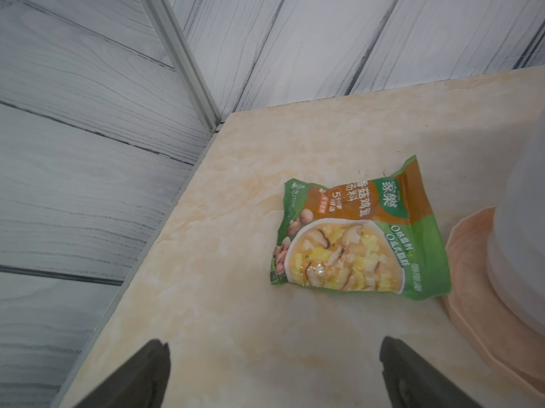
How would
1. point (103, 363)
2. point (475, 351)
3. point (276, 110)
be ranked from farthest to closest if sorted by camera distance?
point (276, 110)
point (103, 363)
point (475, 351)

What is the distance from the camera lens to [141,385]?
0.226 ft

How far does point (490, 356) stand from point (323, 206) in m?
0.154

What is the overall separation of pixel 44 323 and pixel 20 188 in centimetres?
14.1

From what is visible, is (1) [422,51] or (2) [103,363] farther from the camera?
(1) [422,51]

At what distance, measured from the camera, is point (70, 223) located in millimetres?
275

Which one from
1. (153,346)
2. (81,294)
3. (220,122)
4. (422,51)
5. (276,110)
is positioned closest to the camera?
(153,346)

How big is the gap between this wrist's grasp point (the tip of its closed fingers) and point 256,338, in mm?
110

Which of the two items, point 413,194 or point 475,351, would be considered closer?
point 475,351

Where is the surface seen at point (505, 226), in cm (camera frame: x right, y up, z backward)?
(14.2, -1.3, -14.2)

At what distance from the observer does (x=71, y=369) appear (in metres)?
0.250

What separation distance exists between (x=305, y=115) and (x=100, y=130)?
1.001 feet

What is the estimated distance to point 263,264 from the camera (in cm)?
23.2

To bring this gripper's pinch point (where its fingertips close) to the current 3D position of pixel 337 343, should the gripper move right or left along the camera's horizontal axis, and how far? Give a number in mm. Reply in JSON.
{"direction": "right", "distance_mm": 52}

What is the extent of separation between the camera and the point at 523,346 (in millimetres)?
145

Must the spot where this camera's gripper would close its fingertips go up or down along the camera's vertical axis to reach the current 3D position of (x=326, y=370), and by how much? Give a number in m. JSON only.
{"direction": "down", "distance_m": 0.060}

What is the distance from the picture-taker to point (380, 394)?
0.149 m

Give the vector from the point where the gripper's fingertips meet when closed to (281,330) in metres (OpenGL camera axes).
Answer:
(0.010, -0.045, -0.095)

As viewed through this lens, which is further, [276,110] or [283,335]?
[276,110]

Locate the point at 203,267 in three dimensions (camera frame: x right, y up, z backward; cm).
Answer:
(-7.7, -6.7, -25.0)

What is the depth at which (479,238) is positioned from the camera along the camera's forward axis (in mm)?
193

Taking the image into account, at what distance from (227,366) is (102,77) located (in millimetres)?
372

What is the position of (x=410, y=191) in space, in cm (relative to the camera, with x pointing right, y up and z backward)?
(12.7, 1.0, -21.6)

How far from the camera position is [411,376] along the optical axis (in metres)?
0.070

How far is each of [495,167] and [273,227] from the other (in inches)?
9.13

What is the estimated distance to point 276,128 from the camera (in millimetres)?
394

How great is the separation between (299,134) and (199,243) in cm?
21.5
